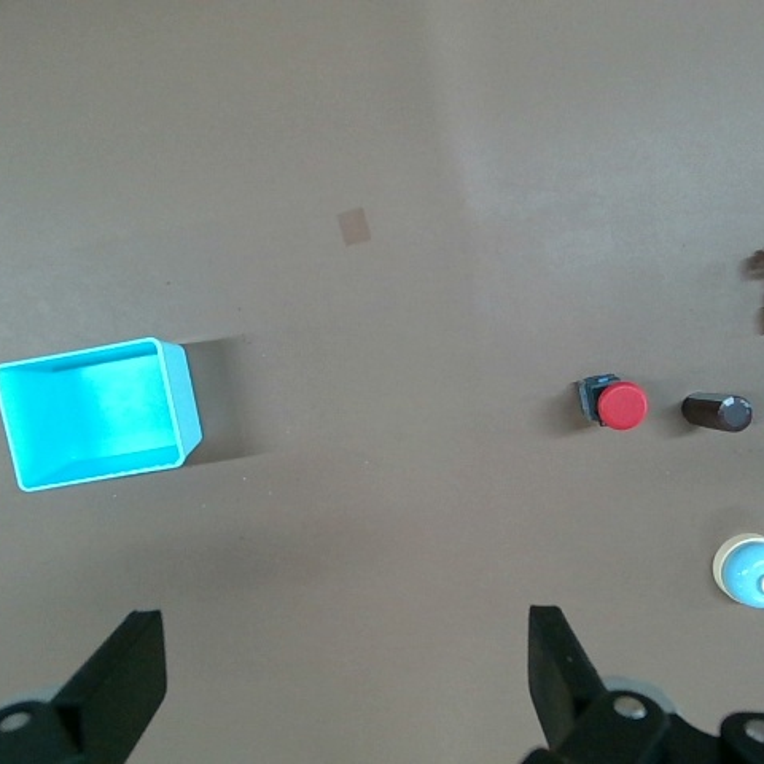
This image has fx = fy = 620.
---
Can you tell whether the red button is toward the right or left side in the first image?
right
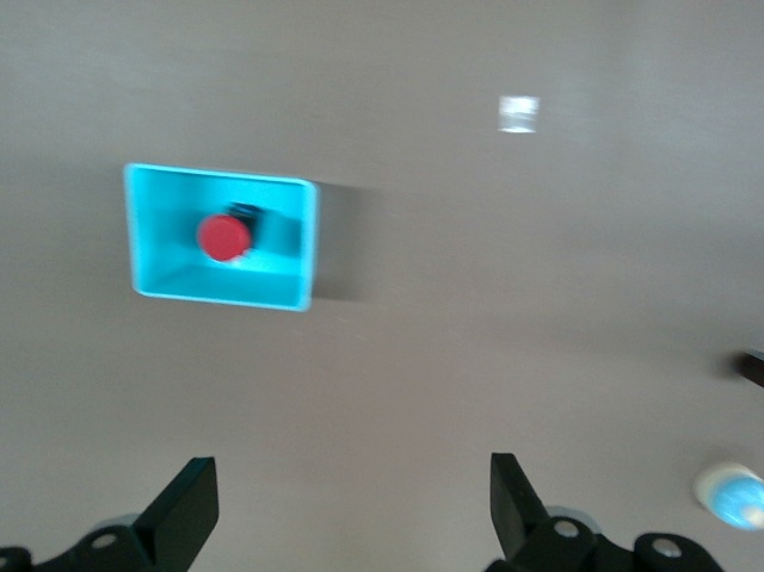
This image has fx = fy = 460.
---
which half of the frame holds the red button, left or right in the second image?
left
